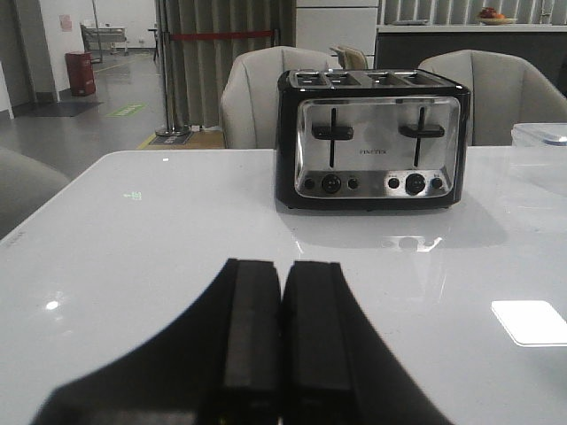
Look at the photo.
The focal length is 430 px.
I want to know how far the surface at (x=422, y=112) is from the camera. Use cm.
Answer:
Somewhere near 57.4cm.
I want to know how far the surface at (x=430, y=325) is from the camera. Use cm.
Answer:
Somewhere near 39.1cm.
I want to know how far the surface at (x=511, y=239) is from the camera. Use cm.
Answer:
Somewhere near 54.2cm.
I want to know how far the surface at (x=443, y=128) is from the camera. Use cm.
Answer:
Somewhere near 57.5cm.
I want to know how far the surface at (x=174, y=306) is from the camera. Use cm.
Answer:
Somewhere near 41.7cm.
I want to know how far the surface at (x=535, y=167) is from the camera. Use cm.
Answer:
Somewhere near 76.8cm.
